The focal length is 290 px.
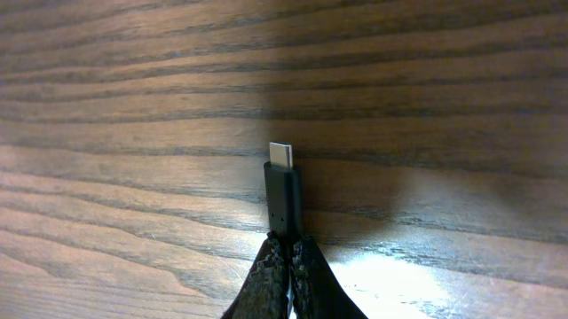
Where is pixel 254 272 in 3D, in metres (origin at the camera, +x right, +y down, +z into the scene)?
(-0.007, 0.031, 0.077)

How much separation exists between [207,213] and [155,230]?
0.087ft

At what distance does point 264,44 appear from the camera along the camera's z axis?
3.06 inches

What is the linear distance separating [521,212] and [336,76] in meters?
0.060

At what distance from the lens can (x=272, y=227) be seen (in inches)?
3.62

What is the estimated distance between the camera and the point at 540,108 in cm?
6.6

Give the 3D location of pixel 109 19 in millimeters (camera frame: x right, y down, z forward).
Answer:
(-53, -43, 88)

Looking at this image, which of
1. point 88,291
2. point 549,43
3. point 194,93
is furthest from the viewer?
point 88,291

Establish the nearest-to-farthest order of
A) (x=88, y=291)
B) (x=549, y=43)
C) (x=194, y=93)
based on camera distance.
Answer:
(x=549, y=43), (x=194, y=93), (x=88, y=291)

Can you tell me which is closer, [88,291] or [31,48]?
[31,48]

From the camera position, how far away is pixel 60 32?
9.4 cm

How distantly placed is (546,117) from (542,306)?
5.5 cm

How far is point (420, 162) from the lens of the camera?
0.077 metres

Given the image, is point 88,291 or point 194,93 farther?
point 88,291

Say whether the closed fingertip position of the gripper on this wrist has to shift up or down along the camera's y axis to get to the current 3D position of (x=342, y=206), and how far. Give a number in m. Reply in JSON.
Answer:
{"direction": "up", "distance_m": 0.020}

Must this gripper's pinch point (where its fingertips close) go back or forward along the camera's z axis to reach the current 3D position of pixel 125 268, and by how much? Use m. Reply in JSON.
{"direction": "forward", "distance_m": 0.031}

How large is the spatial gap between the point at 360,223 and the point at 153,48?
0.083m

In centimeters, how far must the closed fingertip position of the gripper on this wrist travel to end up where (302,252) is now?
1.6

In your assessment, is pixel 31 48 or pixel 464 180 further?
pixel 31 48

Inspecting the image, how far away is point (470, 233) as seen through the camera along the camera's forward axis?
79 millimetres

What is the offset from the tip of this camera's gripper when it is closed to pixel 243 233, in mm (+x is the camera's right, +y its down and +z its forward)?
(-13, -8, 6)

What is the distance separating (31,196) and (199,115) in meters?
0.098

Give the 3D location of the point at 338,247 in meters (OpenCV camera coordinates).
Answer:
(0.018, 0.029, 0.093)

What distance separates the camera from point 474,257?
0.081 meters

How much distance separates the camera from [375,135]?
7.8 cm

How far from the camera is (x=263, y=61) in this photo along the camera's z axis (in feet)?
0.260

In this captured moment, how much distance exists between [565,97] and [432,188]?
0.034 meters
